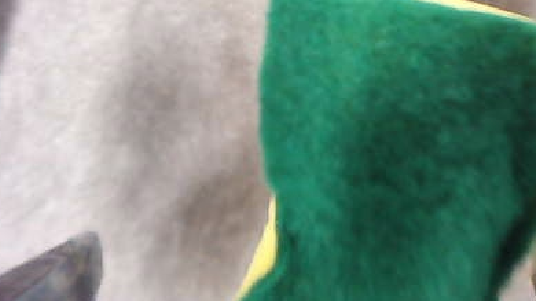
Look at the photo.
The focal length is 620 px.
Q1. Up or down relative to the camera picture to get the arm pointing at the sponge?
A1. Up.

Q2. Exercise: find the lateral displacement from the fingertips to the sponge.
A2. Right: 2.0 cm.

